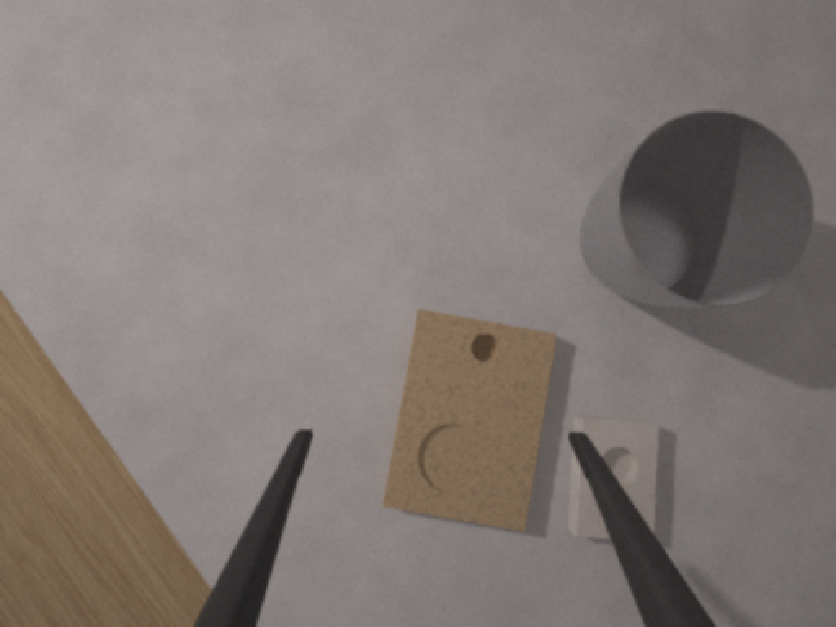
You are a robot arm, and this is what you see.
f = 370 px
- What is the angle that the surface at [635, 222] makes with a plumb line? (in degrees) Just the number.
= 90
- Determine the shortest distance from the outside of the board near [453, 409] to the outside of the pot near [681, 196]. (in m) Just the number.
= 0.052
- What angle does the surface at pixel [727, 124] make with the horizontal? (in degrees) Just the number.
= 89
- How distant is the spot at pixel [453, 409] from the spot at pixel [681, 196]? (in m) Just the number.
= 0.252
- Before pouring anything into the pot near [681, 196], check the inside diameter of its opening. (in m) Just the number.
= 0.119
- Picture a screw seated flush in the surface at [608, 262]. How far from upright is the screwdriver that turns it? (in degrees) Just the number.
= 84
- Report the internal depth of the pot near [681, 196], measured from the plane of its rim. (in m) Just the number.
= 0.079
